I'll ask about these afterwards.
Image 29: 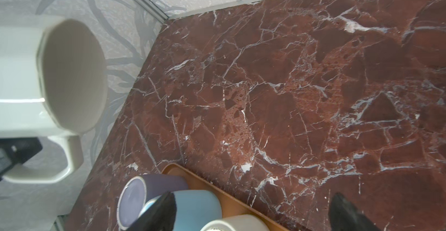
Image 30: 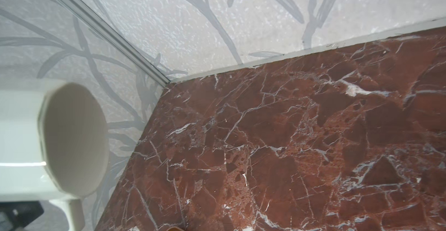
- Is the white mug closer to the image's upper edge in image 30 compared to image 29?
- No.
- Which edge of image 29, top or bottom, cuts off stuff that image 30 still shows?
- Top.
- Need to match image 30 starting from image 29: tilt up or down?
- Up.
